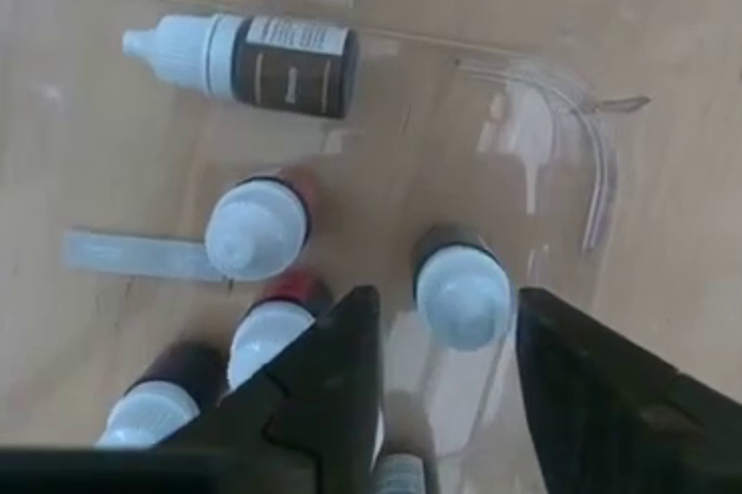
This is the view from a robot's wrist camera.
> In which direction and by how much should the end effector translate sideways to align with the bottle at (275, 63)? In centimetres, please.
Left by 3.2 centimetres
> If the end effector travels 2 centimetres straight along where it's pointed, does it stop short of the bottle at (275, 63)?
Yes
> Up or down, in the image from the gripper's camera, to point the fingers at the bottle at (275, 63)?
Up
